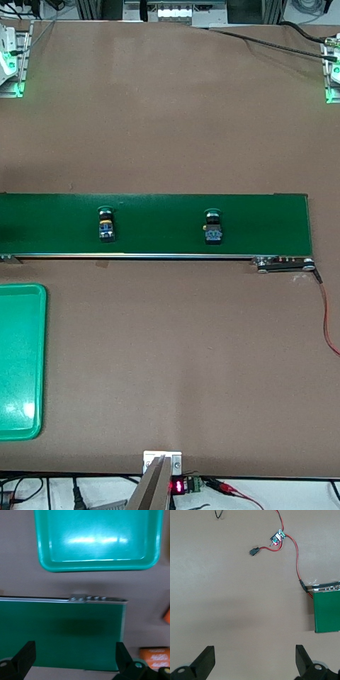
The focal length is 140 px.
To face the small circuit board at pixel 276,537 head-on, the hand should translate two inches to the right and ten inches up.
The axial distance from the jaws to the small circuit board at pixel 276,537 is fourteen inches.
